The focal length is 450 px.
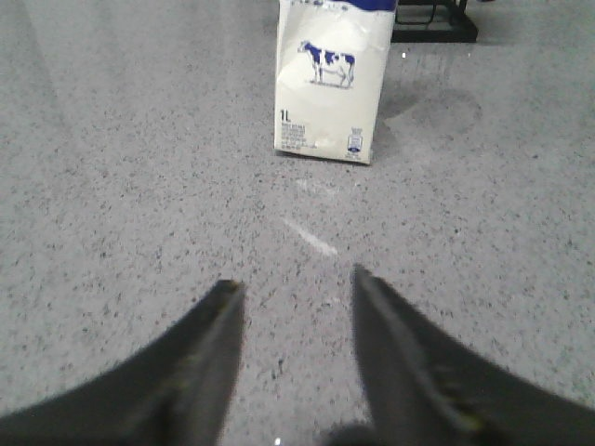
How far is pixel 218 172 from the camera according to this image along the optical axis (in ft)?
1.10

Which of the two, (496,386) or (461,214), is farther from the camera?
(461,214)

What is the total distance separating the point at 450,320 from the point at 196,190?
184 millimetres

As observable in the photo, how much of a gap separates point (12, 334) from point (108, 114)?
0.22 metres

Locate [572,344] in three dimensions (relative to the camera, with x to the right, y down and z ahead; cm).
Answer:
(13.7, 7.1, 22.9)

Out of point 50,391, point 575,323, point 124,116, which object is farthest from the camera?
point 124,116

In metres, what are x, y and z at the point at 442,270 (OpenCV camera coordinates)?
(0.083, 0.040, 0.265)

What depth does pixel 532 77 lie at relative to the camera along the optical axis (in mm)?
460

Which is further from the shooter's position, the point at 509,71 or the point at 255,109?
the point at 509,71

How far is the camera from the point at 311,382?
0.703 feet

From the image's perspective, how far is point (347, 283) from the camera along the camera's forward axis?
0.845 feet

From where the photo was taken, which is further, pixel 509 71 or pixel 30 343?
pixel 509 71

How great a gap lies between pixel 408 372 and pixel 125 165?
1.003ft

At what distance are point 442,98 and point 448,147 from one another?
8.1cm

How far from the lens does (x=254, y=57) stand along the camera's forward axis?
49.4 cm

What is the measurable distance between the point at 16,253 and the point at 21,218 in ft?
0.10

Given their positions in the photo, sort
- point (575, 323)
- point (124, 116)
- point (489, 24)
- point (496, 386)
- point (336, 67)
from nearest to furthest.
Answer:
point (496, 386) < point (575, 323) < point (336, 67) < point (124, 116) < point (489, 24)

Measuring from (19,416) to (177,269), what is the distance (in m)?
0.20

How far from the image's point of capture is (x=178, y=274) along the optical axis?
26.2 cm

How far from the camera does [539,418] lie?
2.46 inches

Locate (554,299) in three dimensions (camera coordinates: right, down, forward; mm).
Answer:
(139, 53, 250)

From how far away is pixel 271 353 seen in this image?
225 millimetres

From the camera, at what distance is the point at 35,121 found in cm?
39.0
